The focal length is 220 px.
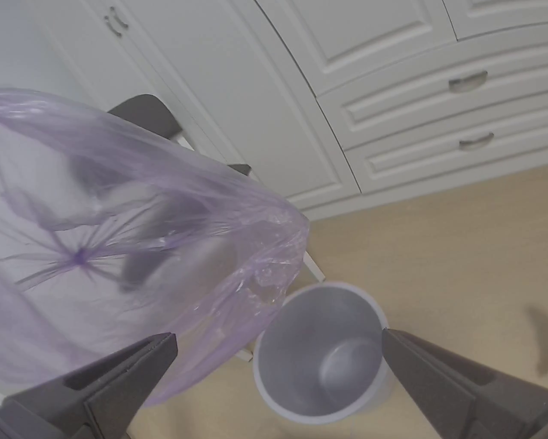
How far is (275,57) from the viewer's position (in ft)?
1.70

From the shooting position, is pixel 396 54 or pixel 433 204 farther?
pixel 433 204

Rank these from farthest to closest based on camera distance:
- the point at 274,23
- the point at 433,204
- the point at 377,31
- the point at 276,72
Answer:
the point at 433,204, the point at 276,72, the point at 274,23, the point at 377,31

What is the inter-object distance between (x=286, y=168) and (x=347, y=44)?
43.2cm

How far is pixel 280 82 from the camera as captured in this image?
22.27 inches

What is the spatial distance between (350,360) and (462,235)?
1.468 feet

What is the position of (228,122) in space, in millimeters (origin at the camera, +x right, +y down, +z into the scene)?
(-151, -320, 700)

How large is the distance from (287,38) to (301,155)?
349 millimetres

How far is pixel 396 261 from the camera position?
58.0 cm

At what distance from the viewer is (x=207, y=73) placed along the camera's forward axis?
1.947 ft

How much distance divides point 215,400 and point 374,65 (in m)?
1.04

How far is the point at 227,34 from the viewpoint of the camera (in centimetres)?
49.7

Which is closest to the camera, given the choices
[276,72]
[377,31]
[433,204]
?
[377,31]

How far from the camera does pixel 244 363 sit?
0.61 m

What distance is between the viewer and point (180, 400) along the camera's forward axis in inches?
24.11

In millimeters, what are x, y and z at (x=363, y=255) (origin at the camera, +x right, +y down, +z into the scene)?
(280, 113, 664)

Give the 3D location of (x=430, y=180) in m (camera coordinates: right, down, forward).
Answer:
(0.513, -0.128, 0.633)

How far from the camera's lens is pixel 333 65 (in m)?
0.49

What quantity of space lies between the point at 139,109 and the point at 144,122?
0.171 ft

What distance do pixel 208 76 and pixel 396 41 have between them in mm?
527

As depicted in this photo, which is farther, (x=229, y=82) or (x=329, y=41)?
(x=229, y=82)

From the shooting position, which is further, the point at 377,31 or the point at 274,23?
the point at 274,23

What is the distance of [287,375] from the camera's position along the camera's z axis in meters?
0.37
